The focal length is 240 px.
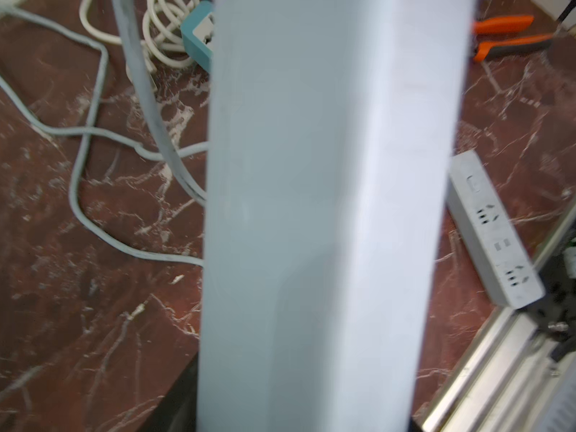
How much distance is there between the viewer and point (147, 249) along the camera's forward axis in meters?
0.276

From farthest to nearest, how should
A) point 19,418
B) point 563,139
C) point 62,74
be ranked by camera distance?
point 563,139 → point 62,74 → point 19,418

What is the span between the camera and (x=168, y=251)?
0.278m

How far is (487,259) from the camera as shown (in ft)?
0.962

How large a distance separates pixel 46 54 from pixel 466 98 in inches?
22.55

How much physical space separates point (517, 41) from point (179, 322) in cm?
56.8

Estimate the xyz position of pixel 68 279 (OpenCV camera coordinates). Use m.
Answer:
(-0.249, 0.068, 0.262)

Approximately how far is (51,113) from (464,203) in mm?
518

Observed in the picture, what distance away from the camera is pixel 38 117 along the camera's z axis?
0.286 m

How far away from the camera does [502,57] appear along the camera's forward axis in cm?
37.2

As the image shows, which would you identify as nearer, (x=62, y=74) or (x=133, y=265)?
(x=133, y=265)

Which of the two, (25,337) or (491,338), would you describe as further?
(491,338)

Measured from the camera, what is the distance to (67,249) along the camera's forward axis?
0.874ft

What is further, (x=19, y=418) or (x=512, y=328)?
(x=512, y=328)

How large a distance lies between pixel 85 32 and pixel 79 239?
262mm

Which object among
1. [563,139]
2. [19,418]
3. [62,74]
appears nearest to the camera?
[19,418]

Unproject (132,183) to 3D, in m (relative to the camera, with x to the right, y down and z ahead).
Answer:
(-0.190, -0.037, 0.286)

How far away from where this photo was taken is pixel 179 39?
286mm

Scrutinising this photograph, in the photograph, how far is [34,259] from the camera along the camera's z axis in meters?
0.261

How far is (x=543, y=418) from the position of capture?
293 millimetres

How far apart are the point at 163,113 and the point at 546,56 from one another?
0.560 metres

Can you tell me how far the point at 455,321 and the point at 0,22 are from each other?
685 millimetres

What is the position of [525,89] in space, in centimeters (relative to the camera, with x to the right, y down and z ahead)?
(34.3, -17.2, 36.7)
